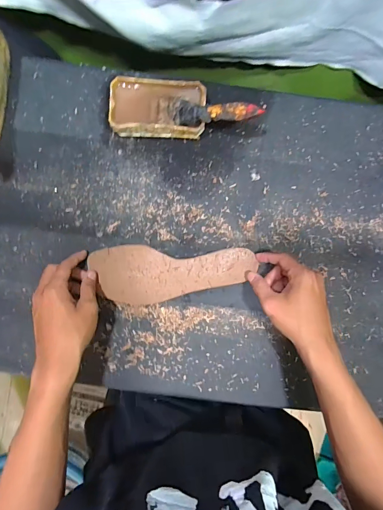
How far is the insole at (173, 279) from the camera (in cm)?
46.5
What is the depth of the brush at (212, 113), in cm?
41.0
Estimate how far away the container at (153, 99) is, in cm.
44.1
